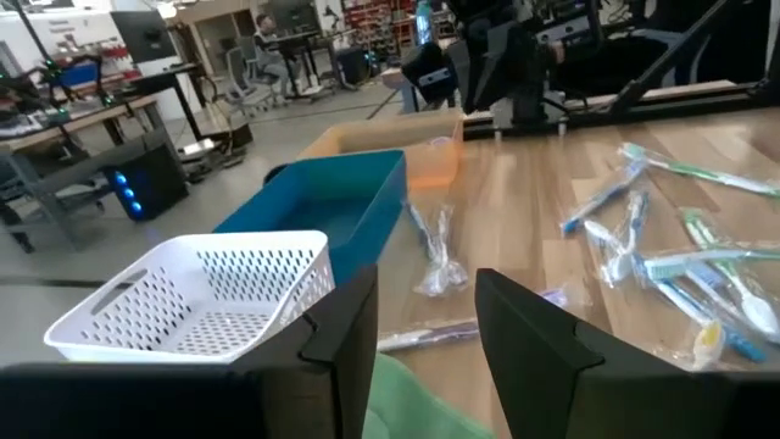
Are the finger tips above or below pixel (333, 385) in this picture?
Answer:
above
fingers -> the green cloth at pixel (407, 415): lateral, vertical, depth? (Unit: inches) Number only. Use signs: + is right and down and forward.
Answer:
[+0.0, +6.3, +4.4]
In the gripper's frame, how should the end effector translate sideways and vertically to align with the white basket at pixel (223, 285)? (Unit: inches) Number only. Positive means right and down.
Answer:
[-7.5, +5.9]
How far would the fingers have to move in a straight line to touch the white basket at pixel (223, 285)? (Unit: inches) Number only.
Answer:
14.3
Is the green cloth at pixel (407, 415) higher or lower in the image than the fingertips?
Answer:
lower
